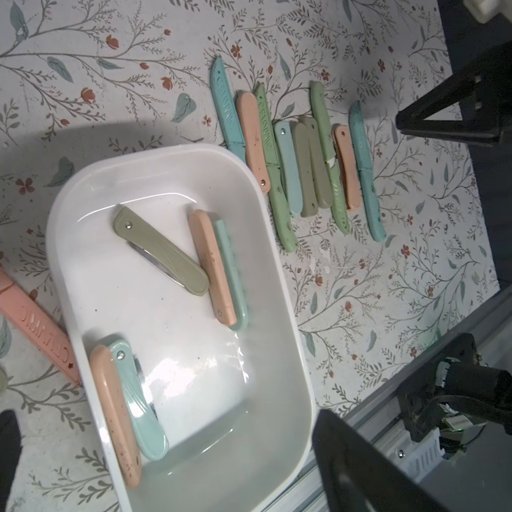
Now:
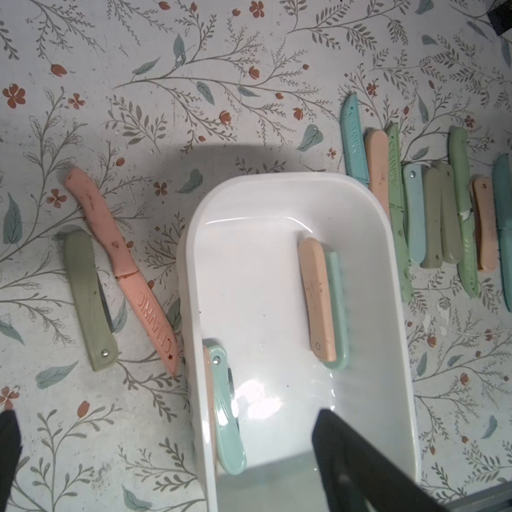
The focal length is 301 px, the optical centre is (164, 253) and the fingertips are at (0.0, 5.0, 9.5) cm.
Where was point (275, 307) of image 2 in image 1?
[174, 285]
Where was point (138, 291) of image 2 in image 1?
[18, 306]
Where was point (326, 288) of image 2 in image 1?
[218, 257]
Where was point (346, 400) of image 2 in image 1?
[252, 355]
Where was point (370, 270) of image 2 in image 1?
[251, 232]
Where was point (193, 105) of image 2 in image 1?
[47, 85]
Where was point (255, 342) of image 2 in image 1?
[160, 325]
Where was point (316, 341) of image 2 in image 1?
[218, 308]
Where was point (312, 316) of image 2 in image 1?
[211, 285]
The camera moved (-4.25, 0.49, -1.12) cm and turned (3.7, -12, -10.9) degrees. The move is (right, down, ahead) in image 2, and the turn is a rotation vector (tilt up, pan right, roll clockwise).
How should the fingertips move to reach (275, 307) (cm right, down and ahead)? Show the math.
In image 1: (174, 285)
Lens distortion: small
Corrected for the turn = (174, 285) rotated by (-3.7, 12, 10.9) degrees = (230, 313)
Shift in x = 230 − 275 = -45 px
Pixels from centre = 230 − 164 = 66 px
Depth = (focal length × move right − pixels from centre × move ahead) ÷ shift = (301 × (-4.25) − 66 × (-1.12)) ÷ (-45) = (-1279.25 − (-73.92)) ÷ (-45) = -1205.33 ÷ (-45) = 26.8 cm
Right of the camera ≈ 9.9 cm
Down from the camera ≈ 4.5 cm
Offset = (right, down, depth) − fingertips = (9.9, 4.5, 26.8) − (0.0, 5.0, 9.5) = (9.9, -0.5, 17.3) cm
Between the fingers? no
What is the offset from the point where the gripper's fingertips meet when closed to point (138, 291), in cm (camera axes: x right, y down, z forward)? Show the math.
In image 1: (18, 306)
Lens distortion: small
Corrected for the turn = (18, 306) rotated by (-3.7, 12, 10.9) degrees = (80, 300)
Shift in x = 80 − 138 = -58 px
Pixels from centre = 80 − 164 = -84 px
Depth = (focal length × move right − pixels from centre × move ahead) ÷ shift = (301 × (-4.25) − (-84) × (-1.12)) ÷ (-58) = (-1279.25 − 94.08) ÷ (-58) = -1373.33 ÷ (-58) = 23.7 cm
Right of the camera ≈ -2.0 cm
Down from the camera ≈ 2.8 cm
Offset = (right, down, depth) − fingertips = (-2.0, 2.8, 23.7) − (0.0, 5.0, 9.5) = (-2.0, -2.2, 14.2) cm
Between the fingers? no
